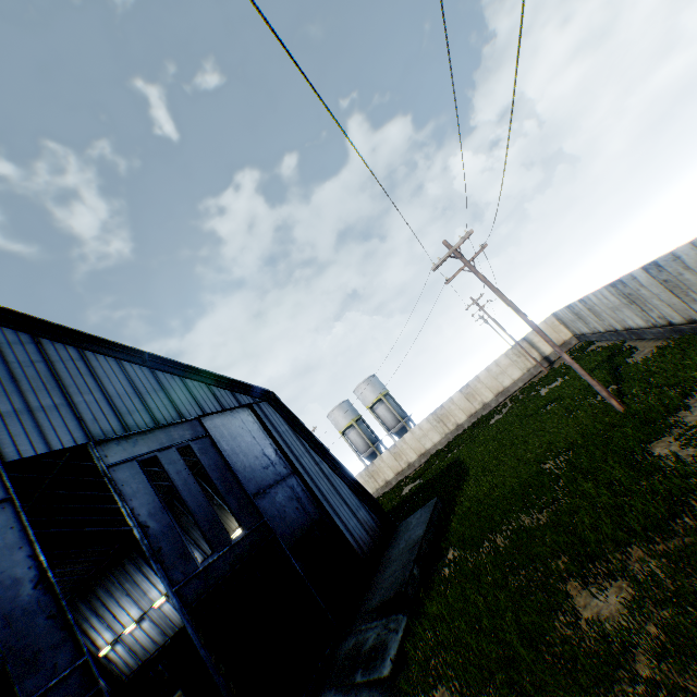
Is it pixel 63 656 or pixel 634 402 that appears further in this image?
pixel 634 402

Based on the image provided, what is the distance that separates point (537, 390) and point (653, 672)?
84.4 feet

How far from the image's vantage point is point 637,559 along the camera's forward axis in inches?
286

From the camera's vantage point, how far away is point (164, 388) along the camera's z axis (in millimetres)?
16000

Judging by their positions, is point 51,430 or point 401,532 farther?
point 401,532

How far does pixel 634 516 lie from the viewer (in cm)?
774

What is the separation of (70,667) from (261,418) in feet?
39.0

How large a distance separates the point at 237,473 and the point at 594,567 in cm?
1300

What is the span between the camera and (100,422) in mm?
12672

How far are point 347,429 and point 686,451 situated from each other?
42.9 meters

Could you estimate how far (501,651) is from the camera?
7289 mm

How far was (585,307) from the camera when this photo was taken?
23.4 metres

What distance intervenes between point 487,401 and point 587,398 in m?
20.3

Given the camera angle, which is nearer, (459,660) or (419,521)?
(459,660)

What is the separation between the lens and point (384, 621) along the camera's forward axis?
12195 mm

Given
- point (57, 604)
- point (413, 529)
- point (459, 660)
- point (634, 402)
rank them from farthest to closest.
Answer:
1. point (413, 529)
2. point (634, 402)
3. point (57, 604)
4. point (459, 660)

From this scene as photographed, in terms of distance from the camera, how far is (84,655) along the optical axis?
818cm

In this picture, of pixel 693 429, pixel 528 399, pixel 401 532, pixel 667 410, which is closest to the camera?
pixel 693 429

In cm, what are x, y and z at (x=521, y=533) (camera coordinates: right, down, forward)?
(531, 567, 1071)

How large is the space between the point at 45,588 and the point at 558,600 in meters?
11.9

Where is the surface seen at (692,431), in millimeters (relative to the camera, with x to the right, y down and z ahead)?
(9312, 2258, 9445)

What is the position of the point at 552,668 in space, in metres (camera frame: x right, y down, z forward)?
(3.67, 5.75, 6.27)

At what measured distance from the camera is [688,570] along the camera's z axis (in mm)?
6250
